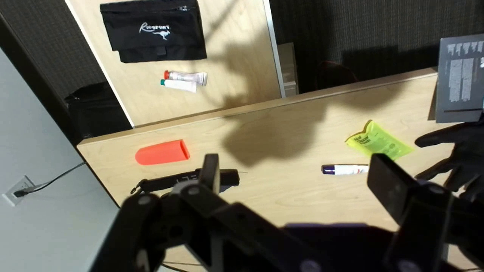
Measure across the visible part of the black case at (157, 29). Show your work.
Physical span: about 17.0 cm
Endpoints: (107, 32), (202, 28)
Apparent span = sqrt((202 - 107)^2 + (32 - 28)^2) = 95 px
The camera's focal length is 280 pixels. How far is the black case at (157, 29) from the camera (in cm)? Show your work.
Depth = focal length * physical span / apparent span = 280 * 17.0 / 95 = 50.1 cm
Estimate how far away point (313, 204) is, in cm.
59.1
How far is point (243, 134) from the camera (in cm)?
50.9
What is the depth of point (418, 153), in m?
0.489
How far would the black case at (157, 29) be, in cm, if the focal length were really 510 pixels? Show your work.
Depth = focal length * physical span / apparent span = 510 * 17.0 / 95 = 91.3 cm
